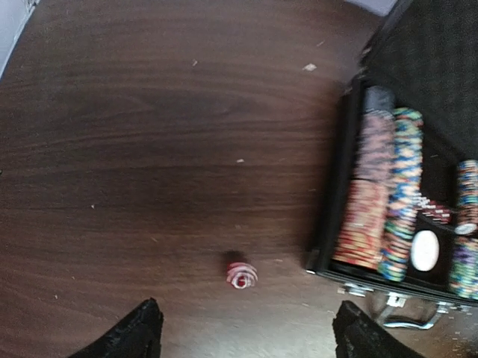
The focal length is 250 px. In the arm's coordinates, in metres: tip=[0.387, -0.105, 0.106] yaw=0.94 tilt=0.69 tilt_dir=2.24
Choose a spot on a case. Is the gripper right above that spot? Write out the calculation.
Case: at (420, 55)
Where the gripper would land: (219, 281)
Error right in the image ≈ 0.191 m
Error up in the image ≈ 0.213 m
Image right, in the arm's axes = (cos(yaw), sin(yaw)) = (cos(0.94), sin(0.94)) = (0.590, 0.808)
Image up, in the arm's axes = (-sin(yaw), cos(yaw)) = (-0.808, 0.590)
Move = error right × image right + error up × image up = 0.191 × (0.590, 0.808) + 0.213 × (-0.808, 0.590) = (-0.059, 0.280) m
Goal = tip + move = (0.387, -0.105) + (-0.059, 0.280) = (0.328, 0.175) m
Length of the move = √((-0.059)² + 0.280²) = 0.286 m
Lined up (within 0.02 m)? 0.286 ≥ 0.02, so no
